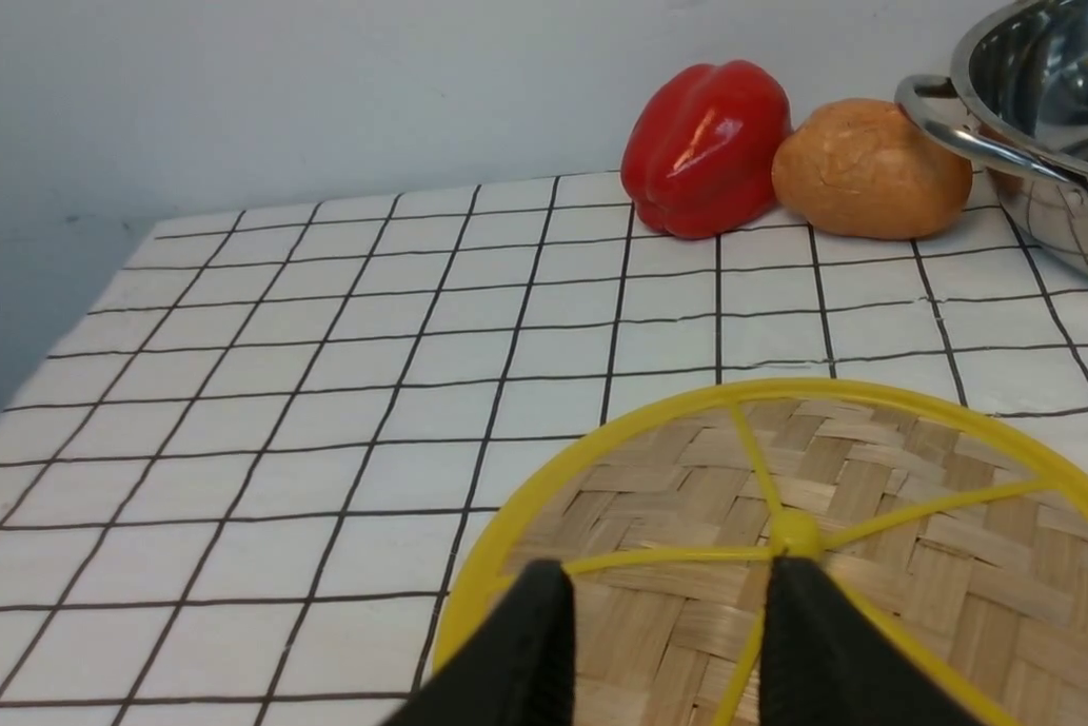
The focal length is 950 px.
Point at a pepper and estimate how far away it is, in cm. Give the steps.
Pixel: (708, 143)
Edge pixels: (687, 240), (724, 63)
Apparent size = sqrt((724 - 687)^2 + (240 - 63)^2) = 181 px
Real size: about 8.5 cm
Depth = focal length * real size / apparent size = 950 * 8.5 / 181 = 44.6 cm
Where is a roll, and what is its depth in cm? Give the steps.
Pixel: (870, 168)
Edge pixels: (773, 159), (972, 178)
Apparent size = sqrt((972 - 773)^2 + (178 - 159)^2) = 200 px
Real size: about 9.0 cm
Depth = focal length * real size / apparent size = 950 * 9.0 / 200 = 42.8 cm
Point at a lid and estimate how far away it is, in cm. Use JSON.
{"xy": [917, 547], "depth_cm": 26.9}
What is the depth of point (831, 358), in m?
0.39
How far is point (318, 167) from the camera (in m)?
0.55
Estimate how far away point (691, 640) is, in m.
0.26
